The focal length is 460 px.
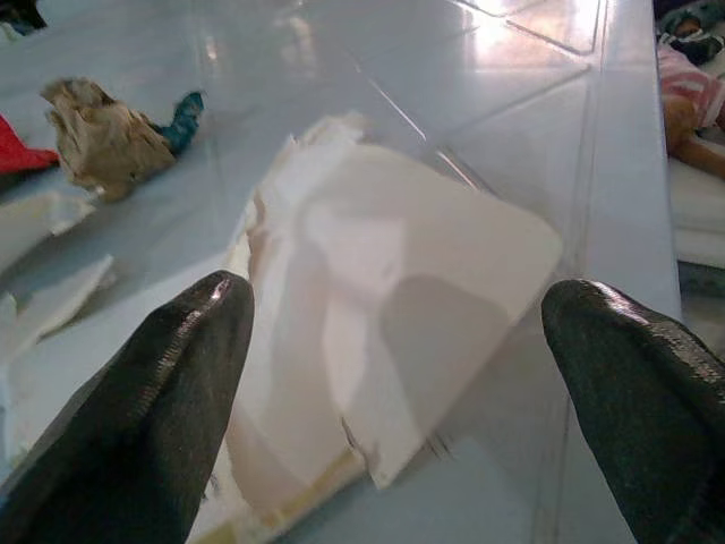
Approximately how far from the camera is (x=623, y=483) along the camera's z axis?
0.074m

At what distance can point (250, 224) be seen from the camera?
0.594 feet

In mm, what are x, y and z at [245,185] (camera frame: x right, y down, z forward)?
(-54, -37, 215)

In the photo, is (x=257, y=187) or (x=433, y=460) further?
(x=257, y=187)

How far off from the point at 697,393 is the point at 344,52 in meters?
0.320

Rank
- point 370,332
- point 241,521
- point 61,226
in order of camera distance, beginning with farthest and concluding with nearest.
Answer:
1. point 61,226
2. point 370,332
3. point 241,521

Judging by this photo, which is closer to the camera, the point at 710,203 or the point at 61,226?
the point at 61,226

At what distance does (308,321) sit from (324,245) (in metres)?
0.030

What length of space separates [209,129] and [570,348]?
0.242 meters

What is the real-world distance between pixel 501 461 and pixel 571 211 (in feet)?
0.300

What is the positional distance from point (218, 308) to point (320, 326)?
0.178 feet

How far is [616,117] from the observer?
19.4 cm

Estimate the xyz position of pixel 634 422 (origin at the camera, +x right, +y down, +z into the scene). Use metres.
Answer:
(0.043, 0.025, 0.072)

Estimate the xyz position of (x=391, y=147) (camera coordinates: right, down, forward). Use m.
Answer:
(0.014, -0.054, 0.215)

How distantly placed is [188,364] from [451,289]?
7.7 centimetres

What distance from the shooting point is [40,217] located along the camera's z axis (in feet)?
0.641

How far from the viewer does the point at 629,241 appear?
0.467 ft

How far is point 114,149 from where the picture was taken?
0.224m

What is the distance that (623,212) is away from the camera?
152mm

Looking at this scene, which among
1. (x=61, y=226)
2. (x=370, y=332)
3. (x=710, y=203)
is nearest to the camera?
(x=370, y=332)

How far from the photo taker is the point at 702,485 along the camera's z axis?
0.199 feet

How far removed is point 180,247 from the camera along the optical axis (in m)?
0.187
